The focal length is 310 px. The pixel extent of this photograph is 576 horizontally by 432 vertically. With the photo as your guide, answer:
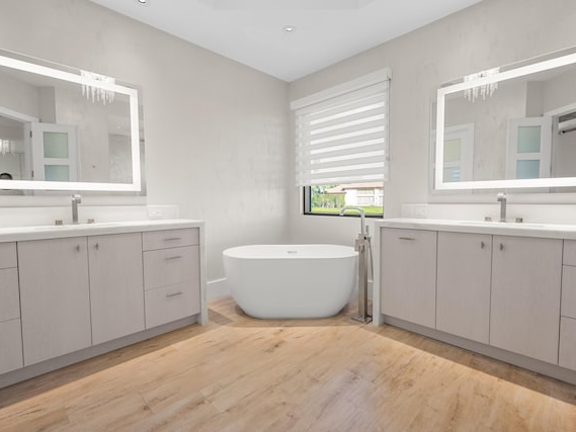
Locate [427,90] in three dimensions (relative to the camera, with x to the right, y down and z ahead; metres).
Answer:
(1.17, -1.05, 2.54)

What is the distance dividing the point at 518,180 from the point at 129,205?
291cm

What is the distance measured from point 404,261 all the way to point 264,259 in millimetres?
1053

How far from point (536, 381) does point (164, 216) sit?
278 centimetres

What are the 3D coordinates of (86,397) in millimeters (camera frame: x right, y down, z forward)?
(-1016, 915, 1571)

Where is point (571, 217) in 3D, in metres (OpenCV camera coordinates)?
(1.76, 0.01, 1.86)

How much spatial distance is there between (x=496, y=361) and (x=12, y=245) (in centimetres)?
279

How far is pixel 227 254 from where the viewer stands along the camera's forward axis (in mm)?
2647

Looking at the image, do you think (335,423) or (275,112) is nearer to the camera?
(335,423)

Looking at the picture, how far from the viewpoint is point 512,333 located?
5.64 ft

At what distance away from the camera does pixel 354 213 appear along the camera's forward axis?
10.7 ft

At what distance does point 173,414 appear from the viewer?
1.43 metres

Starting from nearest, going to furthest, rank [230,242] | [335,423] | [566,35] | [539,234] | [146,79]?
1. [335,423]
2. [539,234]
3. [566,35]
4. [146,79]
5. [230,242]

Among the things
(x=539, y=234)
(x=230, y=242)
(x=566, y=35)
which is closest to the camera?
(x=539, y=234)

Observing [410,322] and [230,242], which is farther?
[230,242]

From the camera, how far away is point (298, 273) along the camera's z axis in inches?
96.0

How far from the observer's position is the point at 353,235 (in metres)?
3.11

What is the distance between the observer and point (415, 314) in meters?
2.16

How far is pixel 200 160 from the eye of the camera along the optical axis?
2.96 meters

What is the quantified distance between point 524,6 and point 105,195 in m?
3.27

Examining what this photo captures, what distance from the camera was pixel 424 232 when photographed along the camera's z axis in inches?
82.3

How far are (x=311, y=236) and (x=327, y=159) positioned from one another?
892 millimetres

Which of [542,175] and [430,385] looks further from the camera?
[542,175]
